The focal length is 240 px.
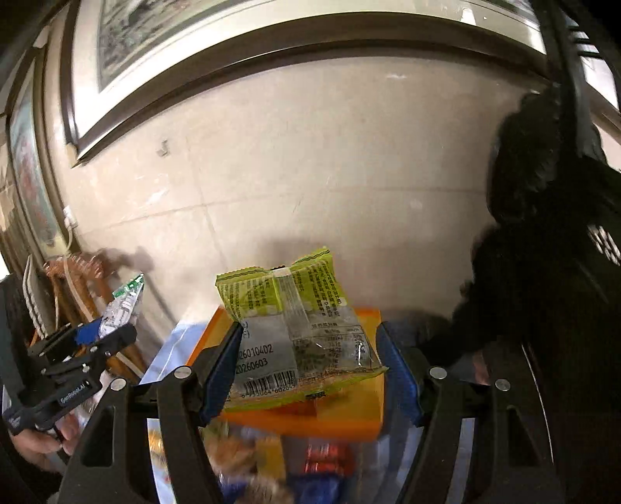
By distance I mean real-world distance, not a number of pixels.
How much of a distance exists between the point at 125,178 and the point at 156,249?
0.621 feet

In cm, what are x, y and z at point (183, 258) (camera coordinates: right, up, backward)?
(-28.8, 1.2, -48.5)

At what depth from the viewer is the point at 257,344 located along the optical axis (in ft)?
0.363

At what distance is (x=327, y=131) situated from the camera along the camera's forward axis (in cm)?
29.3

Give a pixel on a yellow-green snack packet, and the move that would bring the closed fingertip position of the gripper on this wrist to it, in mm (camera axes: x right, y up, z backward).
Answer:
(299,330), offset (-7, 3, 11)

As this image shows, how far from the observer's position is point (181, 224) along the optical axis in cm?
43.1

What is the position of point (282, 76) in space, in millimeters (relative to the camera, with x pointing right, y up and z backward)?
(-40, 258, -254)

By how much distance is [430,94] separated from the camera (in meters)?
0.230

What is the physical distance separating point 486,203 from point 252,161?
37.1cm

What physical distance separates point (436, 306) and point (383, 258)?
6.43 inches

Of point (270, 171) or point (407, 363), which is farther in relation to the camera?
point (270, 171)

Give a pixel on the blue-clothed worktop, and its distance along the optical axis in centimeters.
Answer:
(171,349), 53.0 centimeters

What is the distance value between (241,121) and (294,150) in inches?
3.72

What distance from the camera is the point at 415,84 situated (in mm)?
227

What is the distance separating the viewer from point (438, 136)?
261 mm

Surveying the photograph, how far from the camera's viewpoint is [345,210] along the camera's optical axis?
356 mm

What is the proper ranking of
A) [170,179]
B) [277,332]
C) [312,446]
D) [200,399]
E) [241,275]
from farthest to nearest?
[170,179] → [312,446] → [241,275] → [277,332] → [200,399]

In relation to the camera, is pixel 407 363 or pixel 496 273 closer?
pixel 407 363

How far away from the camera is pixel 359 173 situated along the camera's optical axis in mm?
319
